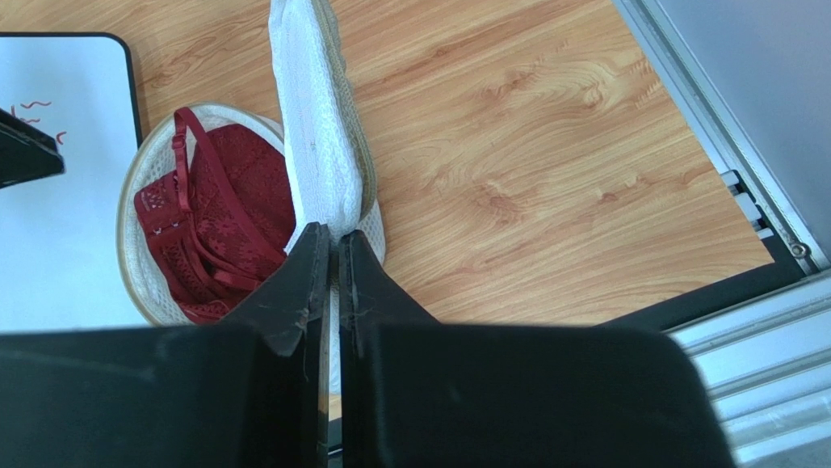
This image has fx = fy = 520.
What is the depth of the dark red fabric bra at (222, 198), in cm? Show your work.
Actual span ≈ 12.9 cm
Edge pixels: (175, 300), (254, 133)
Apparent span = sqrt((254 - 175)^2 + (300 - 133)^2) = 185 px
Distance from the camera = focal length * actual span / apparent span = 520 * 12.9 / 185 = 36.3 cm
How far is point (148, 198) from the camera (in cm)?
37.0
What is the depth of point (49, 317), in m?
0.419
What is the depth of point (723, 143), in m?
0.418
